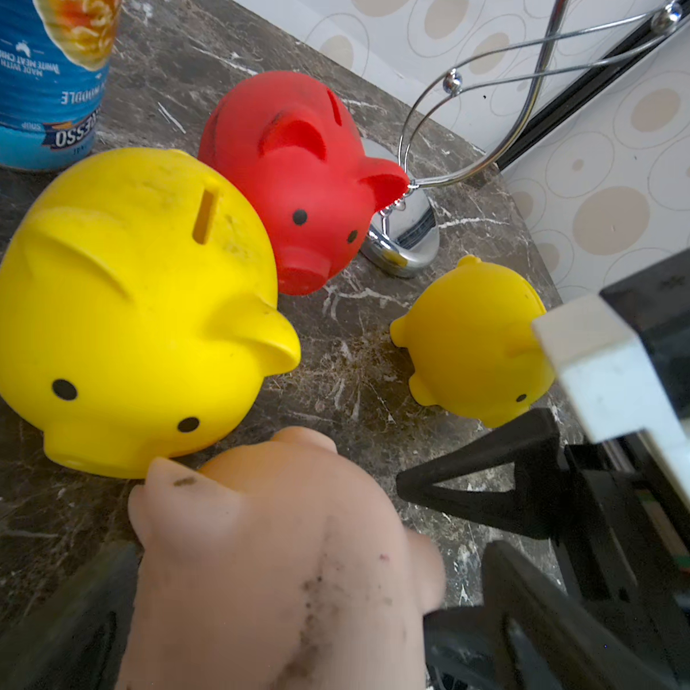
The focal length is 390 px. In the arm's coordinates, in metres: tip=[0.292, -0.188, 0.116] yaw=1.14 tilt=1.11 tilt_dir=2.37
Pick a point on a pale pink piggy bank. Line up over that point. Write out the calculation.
Pale pink piggy bank: at (272, 568)
Going straight down, the gripper lands at: (269, 566)
Gap right in the image ≈ 0.001 m
Gap up in the image ≈ 0.000 m
Image right, in the arm's axes = (cos(yaw), sin(yaw)) = (cos(1.14), sin(1.14)) = (0.418, 0.909)
Image up, in the arm's axes = (-sin(yaw), cos(yaw)) = (-0.909, 0.418)
Move = gap right × image right + gap up × image up = 0.001 × (0.418, 0.909) + 0.000 × (-0.909, 0.418) = (0.000, 0.001) m
Goal = tip + move = (0.292, -0.188) + (0.000, 0.001) = (0.292, -0.187) m
Distance to move = √(0.000² + 0.001²) = 0.001 m
Already lined up (within 0.02 m)? 0.001 < 0.02, so yes
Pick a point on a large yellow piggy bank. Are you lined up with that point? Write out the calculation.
Large yellow piggy bank: at (129, 311)
Going straight down, the gripper lands at: (269, 566)
Gap right in the image ≈ -0.051 m
Gap up in the image ≈ 0.059 m
Image right, in the arm's axes = (cos(yaw), sin(yaw)) = (cos(1.14), sin(1.14)) = (0.418, 0.909)
Image up, in the arm's axes = (-sin(yaw), cos(yaw)) = (-0.909, 0.418)
Move = gap right × image right + gap up × image up = -0.051 × (0.418, 0.909) + 0.059 × (-0.909, 0.418) = (-0.075, -0.022) m
Goal = tip + move = (0.292, -0.188) + (-0.075, -0.022) = (0.217, -0.210) m
Distance to move = √((-0.075)² + (-0.022)²) = 0.078 m
Lined up (within 0.02 m)? 0.078 ≥ 0.02, so no
